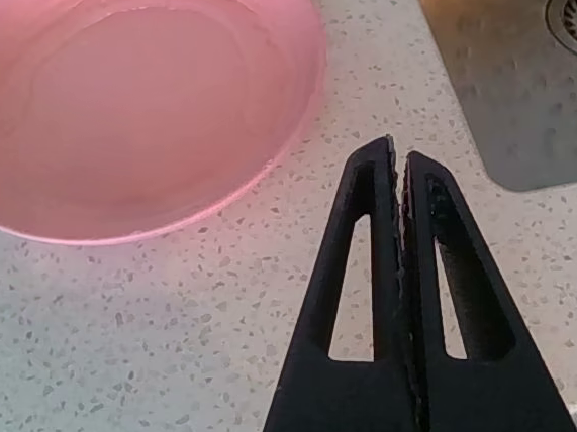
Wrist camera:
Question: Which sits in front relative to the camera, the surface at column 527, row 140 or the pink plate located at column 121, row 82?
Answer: The pink plate located at column 121, row 82

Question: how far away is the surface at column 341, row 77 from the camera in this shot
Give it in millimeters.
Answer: 354 millimeters

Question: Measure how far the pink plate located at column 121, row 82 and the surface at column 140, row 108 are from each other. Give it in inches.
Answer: 0.9 inches

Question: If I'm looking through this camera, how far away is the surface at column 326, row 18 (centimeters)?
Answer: 37.7 centimeters

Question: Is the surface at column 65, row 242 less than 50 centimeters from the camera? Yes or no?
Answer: Yes

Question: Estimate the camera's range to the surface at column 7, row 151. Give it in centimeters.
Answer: 34.9 centimeters

